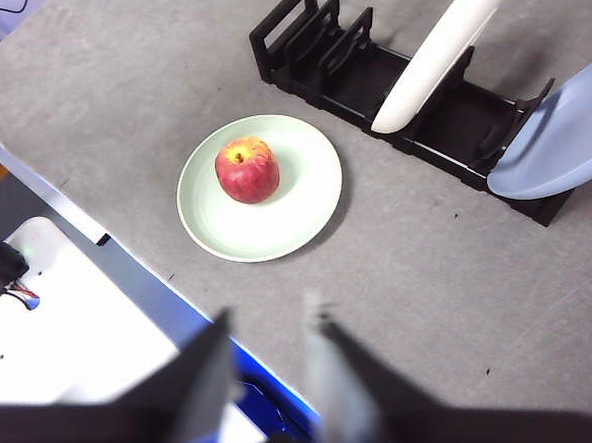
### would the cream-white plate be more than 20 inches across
Nope

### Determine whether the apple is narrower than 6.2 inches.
Yep

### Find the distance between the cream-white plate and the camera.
21.3 inches

